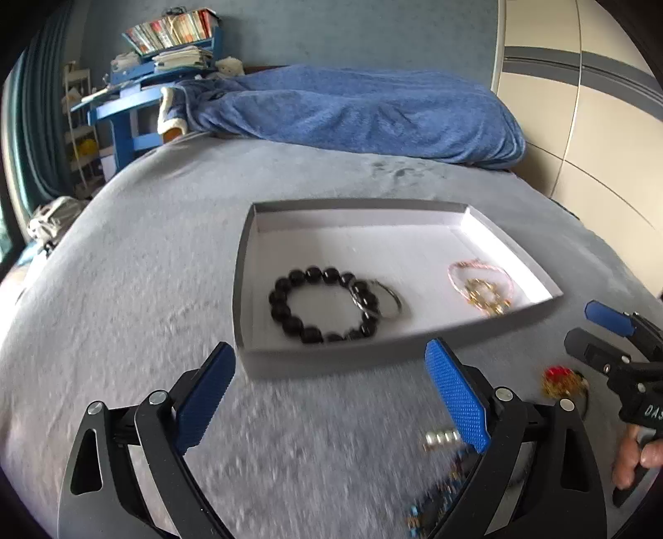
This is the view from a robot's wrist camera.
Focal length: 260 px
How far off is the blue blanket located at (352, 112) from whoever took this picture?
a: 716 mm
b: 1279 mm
a

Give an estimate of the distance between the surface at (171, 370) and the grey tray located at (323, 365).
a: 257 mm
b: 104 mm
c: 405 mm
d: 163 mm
b

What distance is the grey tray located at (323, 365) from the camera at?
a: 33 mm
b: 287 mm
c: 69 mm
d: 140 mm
d

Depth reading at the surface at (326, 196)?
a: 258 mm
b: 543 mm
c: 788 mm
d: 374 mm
d

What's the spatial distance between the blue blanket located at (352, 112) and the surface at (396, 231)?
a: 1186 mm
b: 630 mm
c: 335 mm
b

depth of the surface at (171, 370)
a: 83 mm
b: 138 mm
b

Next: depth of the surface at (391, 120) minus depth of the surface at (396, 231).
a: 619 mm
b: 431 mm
b

